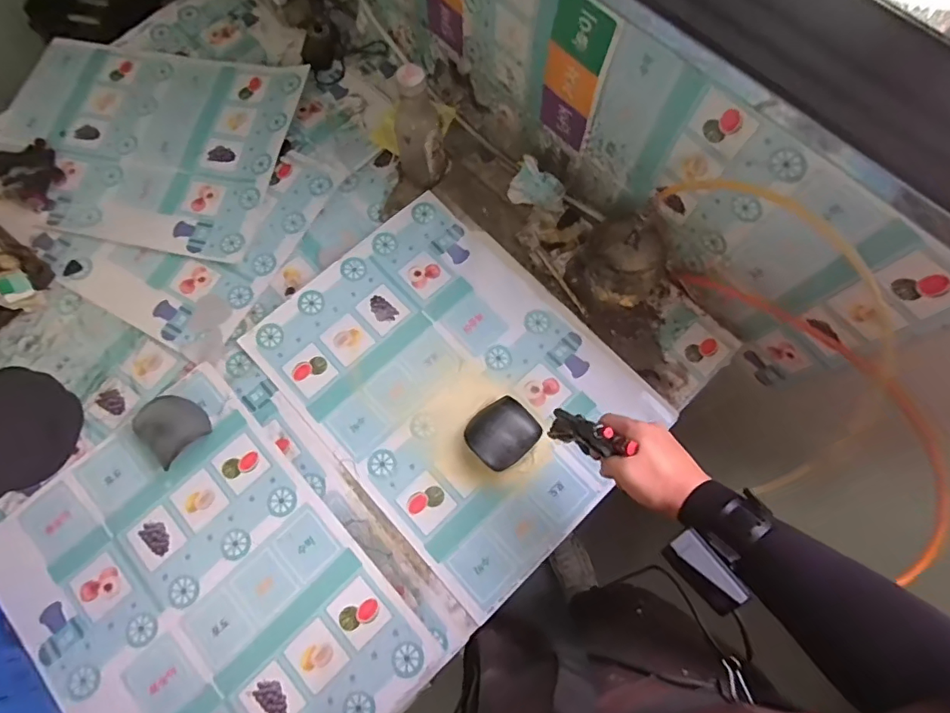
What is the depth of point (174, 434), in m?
0.699
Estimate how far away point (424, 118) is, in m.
0.744
